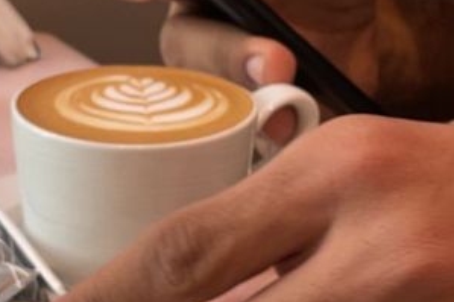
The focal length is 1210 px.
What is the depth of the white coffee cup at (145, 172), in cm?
61.7
